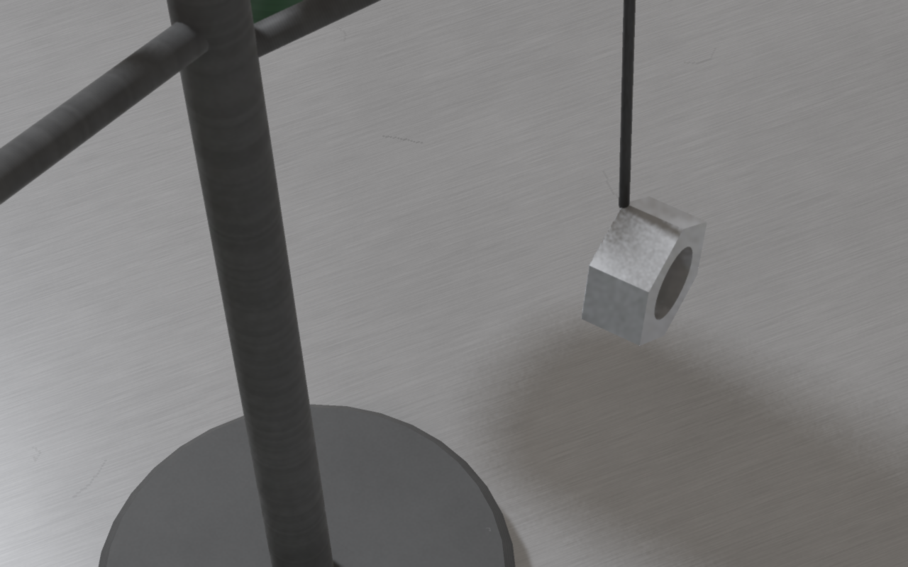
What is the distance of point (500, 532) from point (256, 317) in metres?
0.146

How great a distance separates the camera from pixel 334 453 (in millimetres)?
732

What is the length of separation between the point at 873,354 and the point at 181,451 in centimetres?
20.7

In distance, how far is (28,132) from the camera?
0.480 metres

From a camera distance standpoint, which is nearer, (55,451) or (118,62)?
(55,451)

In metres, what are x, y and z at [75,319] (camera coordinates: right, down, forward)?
(-0.116, 0.011, 0.781)

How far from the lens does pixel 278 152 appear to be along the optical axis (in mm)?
818

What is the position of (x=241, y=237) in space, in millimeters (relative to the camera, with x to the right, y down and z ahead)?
(-48, -10, 572)

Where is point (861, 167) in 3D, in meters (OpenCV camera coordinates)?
(0.128, -0.037, 0.805)

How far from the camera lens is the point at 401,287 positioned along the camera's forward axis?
0.784 meters

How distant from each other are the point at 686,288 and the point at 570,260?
0.132m

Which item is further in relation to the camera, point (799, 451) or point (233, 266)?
point (799, 451)

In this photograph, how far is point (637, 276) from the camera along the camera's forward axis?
631 mm

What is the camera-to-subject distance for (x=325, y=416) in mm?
739

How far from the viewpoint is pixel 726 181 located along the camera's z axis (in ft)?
2.637

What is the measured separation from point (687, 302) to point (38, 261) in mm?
201

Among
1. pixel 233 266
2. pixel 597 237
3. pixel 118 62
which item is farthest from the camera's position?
pixel 118 62

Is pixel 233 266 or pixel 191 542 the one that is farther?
pixel 191 542

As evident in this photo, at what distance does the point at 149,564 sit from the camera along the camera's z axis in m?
0.712

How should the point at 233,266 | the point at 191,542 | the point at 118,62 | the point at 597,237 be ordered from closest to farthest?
the point at 233,266 < the point at 191,542 < the point at 597,237 < the point at 118,62

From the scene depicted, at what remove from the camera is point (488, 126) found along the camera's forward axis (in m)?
0.821

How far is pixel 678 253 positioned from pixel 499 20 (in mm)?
228

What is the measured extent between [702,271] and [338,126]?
0.129 m
